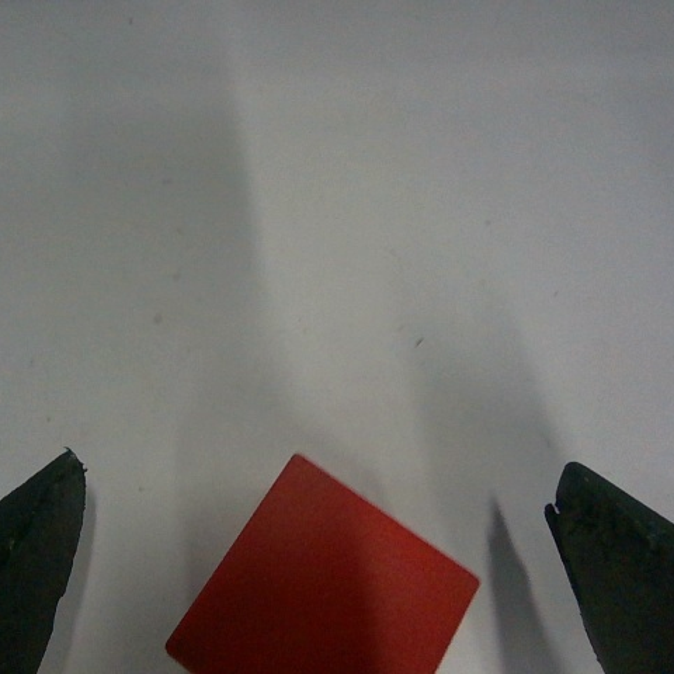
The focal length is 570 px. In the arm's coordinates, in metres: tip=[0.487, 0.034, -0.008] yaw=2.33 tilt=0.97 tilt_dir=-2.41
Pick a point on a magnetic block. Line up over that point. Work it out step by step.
Magnetic block: at (323, 589)
Spot straight below the gripper: (318, 479)
Gap right in the picture ≈ -0.001 m
Gap up in the picture ≈ -0.018 m
Picture right, in the arm's axes = (cos(yaw), sin(yaw)) = (cos(2.33), sin(2.33)) = (-0.688, 0.725)
Picture up, in the arm's axes = (-sin(yaw), cos(yaw)) = (-0.725, -0.688)
Move = gap right × picture right + gap up × picture up = -0.001 × (-0.688, 0.725) + (-0.018) × (-0.725, -0.688) = (0.014, 0.012) m
Goal = tip + move = (0.487, 0.034) + (0.014, 0.012) = (0.501, 0.046) m
Length of the move = √(0.014² + 0.012²) = 0.018 m
Lined up before the move (within 0.02 m)? 0.018 < 0.02, so yes
